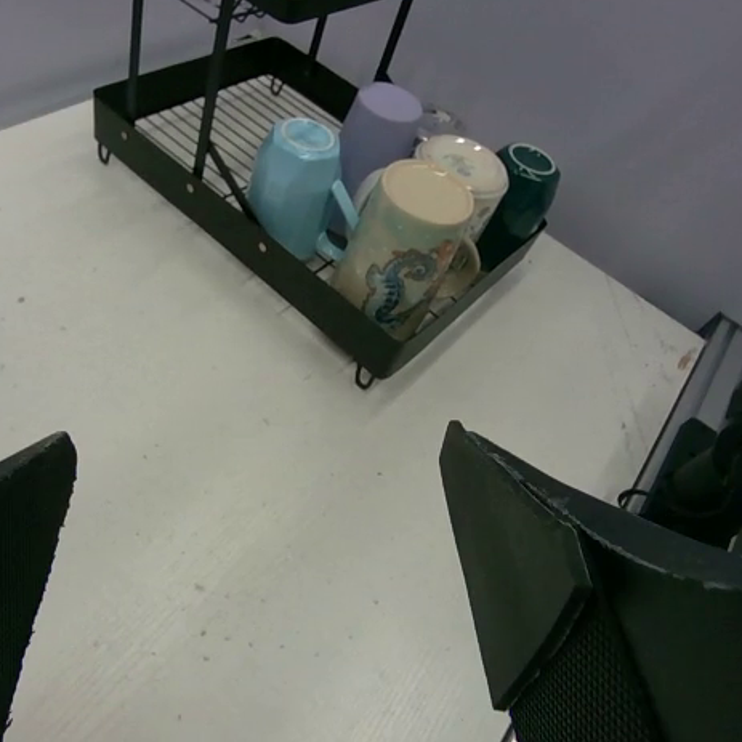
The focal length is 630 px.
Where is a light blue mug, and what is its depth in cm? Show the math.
Position in the image: (294, 180)
Edges: (270, 235), (323, 125)
Apparent size = √((323 − 270)² + (235 − 125)²) = 122 px
Actual size ≈ 10.4 cm
Depth = focal length × actual size / apparent size = 630 × 10.4 / 122 = 53.7 cm
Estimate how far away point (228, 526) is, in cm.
45.0
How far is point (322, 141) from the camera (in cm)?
52.7
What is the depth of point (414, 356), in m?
0.563
